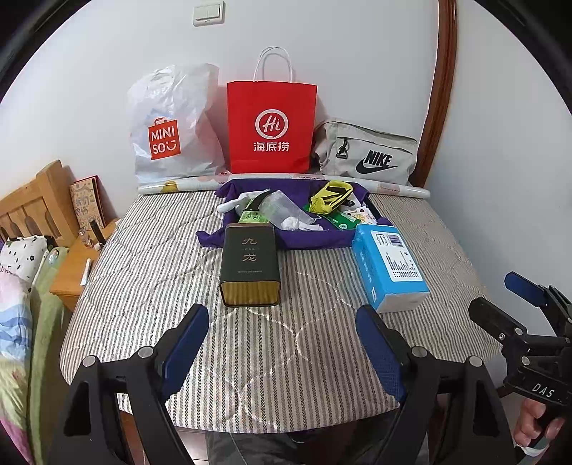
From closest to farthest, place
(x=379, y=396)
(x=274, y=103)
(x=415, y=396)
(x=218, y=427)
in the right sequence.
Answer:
(x=415, y=396) → (x=218, y=427) → (x=379, y=396) → (x=274, y=103)

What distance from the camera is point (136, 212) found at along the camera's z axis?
46.0cm

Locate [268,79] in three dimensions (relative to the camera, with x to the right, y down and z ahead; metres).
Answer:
(-0.040, -0.496, 0.503)

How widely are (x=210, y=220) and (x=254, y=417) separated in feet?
1.26

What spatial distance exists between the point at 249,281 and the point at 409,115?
0.81 metres

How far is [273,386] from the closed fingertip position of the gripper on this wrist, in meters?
0.17

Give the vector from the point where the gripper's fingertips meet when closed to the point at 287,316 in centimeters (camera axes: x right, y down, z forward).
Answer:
(0.8, 6.3, 17.7)

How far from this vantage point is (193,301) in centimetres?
30.9

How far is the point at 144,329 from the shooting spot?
0.867 feet

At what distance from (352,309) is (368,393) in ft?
0.44

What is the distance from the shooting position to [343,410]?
0.690ft

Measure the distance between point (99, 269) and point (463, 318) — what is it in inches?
28.78

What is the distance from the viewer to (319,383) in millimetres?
237

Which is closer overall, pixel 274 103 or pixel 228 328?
pixel 228 328

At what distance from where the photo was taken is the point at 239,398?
0.22m

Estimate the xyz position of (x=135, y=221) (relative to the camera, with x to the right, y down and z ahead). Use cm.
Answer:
(-35.1, -6.4, 43.7)

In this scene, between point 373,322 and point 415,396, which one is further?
point 373,322

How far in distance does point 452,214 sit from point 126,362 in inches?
35.28

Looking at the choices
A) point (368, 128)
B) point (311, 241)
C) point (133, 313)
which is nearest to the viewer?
point (133, 313)

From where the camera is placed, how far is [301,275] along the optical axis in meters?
0.36

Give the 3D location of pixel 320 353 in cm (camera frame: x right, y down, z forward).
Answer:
(5.2, 14.1, 26.9)

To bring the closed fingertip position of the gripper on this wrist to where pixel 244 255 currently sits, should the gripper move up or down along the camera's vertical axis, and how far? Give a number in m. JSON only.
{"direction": "up", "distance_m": 0.025}

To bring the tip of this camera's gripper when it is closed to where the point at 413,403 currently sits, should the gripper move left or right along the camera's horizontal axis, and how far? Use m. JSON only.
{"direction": "right", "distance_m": 0.041}

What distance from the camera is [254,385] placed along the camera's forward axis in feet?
0.76

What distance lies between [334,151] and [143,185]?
55.0 centimetres

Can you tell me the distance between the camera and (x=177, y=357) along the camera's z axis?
73 mm

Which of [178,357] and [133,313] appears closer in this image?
[178,357]
